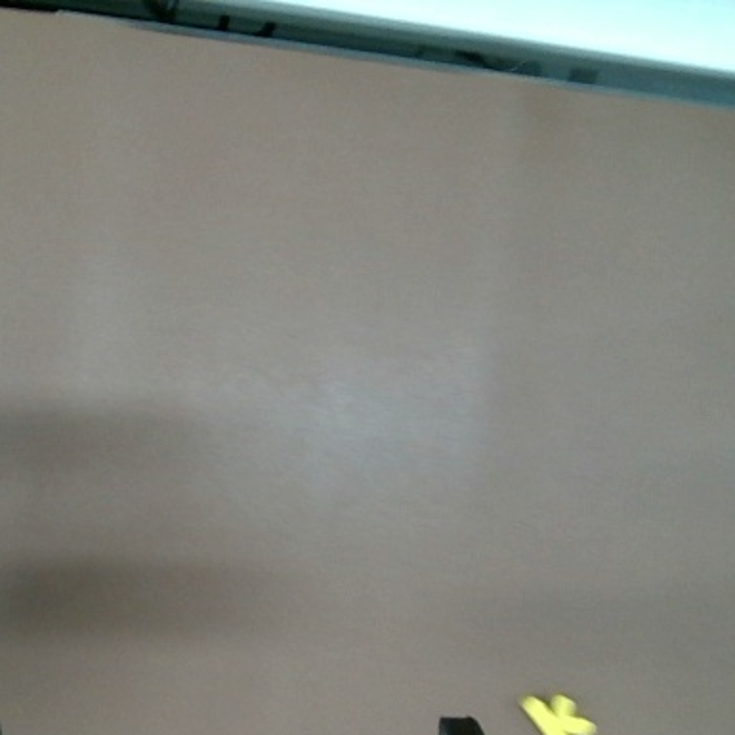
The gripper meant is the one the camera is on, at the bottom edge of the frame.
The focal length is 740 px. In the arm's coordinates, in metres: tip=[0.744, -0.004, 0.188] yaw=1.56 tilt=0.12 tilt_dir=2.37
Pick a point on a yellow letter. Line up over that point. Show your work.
Yellow letter: at (558, 722)
Spot straight below the gripper: (211, 576)
Error right in the picture ≈ 0.173 m
Error up in the picture ≈ -0.080 m
Picture right, in the arm's axes = (cos(yaw), sin(yaw)) = (cos(1.56), sin(1.56)) = (0.011, 1.000)
Picture up, in the arm's axes = (-sin(yaw), cos(yaw)) = (-1.000, 0.011)
Move = error right × picture right + error up × picture up = 0.173 × (0.011, 1.000) + (-0.080) × (-1.000, 0.011) = (0.082, 0.172) m
Goal = tip + move = (0.744, -0.004) + (0.082, 0.172) = (0.826, 0.168) m
Length of the move = √(0.082² + 0.172²) = 0.191 m
Lined up to begin with (within 0.02 m)? 0.191 ≥ 0.02, so no
